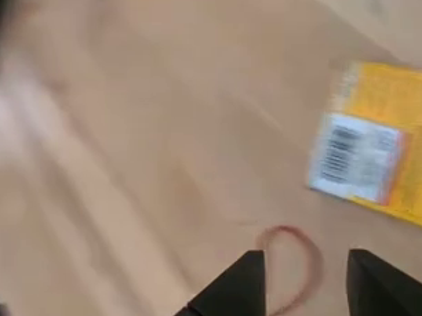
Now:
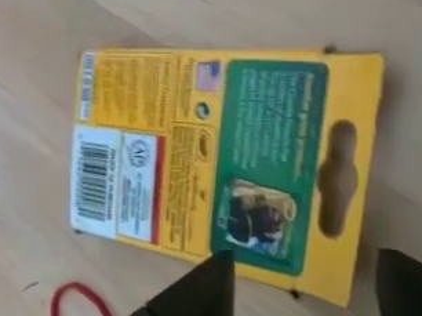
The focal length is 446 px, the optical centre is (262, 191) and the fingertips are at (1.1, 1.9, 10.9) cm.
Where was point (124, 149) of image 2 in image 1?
[370, 135]
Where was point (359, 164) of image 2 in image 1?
out of view
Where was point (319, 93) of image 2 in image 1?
out of view
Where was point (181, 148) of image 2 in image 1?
[420, 141]
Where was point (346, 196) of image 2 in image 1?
out of view
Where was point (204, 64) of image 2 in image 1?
out of view
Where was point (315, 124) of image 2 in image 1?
out of view
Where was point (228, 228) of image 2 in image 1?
out of view
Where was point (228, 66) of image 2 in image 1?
out of view
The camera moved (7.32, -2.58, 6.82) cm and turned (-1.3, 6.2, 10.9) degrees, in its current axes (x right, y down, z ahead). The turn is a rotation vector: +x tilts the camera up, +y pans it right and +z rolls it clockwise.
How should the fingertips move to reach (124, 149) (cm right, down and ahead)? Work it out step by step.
In image 1: (370, 135)
Lens distortion: small
Corrected for the turn = (370, 135) rotated by (1.3, -6.2, -10.9) degrees = (307, 111)
Parallax in x = 307 − 124 = 183 px
Pixels from centre = 307 − 262 = 45 px
Depth = (focal length × move right − pixels from centre × move ahead) / parallax = (446 × 7.32 − 45 × 6.82) / 183 = (3264.72 − 306.9) / 183 = 2957.82 / 183 = 16.2 cm
Right of the camera = (x − centre x) × depth / focal length = (124 − 262) × 16.2 / 446 = -5.0 cm
Down from the camera = (y − centre y) × depth / focal length = (149 − 191) × 16.2 / 446 = -1.5 cm
From the fingertips = (right, down, depth) − fingertips = (-5.0, -1.5, 16.2) − (1.1, 1.9, 10.9) = (-6.1, -3.4, 5.3) cm
Between the fingers? no
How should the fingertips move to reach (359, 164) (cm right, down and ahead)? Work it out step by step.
In image 1: out of view, so can't triangulate
Depth by eye ≈ 12.0 cm
Right of the camera = (x − centre x) × depth / focal length = (359 − 262) × 12.0 / 446 = 2.6 cm
Down from the camera = (y − centre y) × depth / focal length = (164 − 191) × 12.0 / 446 = -0.7 cm
From the fingertips = (right, down, depth) − fingertips = (2.6, -0.7, 12.0) − (1.1, 1.9, 10.9) = (1.5, -2.6, 1.1) cm
Between the fingers? no
